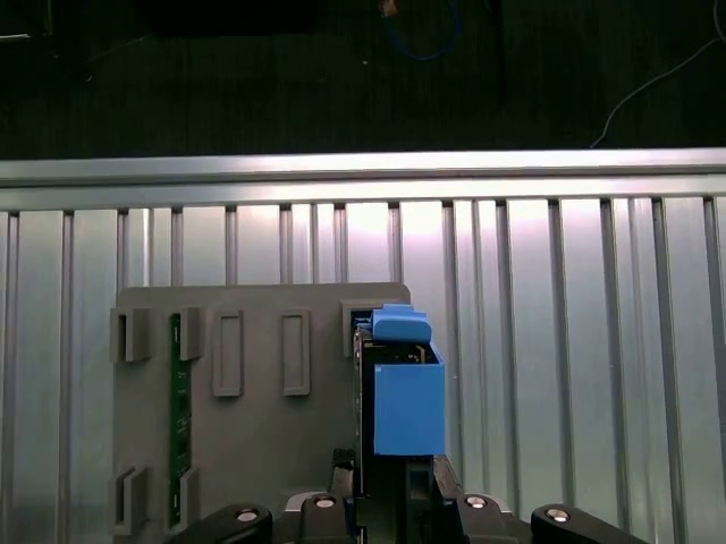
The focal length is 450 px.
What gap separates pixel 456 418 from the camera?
32.3 centimetres

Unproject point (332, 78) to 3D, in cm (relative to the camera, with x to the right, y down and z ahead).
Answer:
(-7.9, -51.2, 114.9)

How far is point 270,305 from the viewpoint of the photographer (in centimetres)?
31.1

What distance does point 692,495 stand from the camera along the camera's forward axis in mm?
323

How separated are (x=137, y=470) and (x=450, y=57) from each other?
1.18 meters

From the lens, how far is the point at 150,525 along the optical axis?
0.990ft

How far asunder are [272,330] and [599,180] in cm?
26.3

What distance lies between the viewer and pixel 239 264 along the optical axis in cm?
32.2

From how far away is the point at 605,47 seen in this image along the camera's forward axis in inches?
46.38

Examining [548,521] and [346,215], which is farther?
[346,215]

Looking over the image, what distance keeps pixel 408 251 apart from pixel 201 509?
0.754 ft

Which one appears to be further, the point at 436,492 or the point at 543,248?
the point at 543,248

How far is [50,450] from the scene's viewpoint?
0.31 meters

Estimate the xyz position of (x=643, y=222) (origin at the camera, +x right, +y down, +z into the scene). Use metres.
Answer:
(0.209, -0.041, 0.332)

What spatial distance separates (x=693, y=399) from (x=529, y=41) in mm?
1122

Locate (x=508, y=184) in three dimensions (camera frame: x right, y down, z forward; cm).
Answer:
(10.7, -6.9, 33.1)

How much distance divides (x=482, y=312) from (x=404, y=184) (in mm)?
109

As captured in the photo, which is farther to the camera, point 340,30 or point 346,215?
point 340,30

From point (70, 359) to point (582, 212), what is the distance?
1.268 ft

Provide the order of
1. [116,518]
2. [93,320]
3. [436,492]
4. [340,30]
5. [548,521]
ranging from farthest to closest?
[340,30], [93,320], [116,518], [436,492], [548,521]

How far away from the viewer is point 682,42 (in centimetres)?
118.5

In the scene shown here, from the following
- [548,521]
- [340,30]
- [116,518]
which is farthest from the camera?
[340,30]

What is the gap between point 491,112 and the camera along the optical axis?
3.794ft
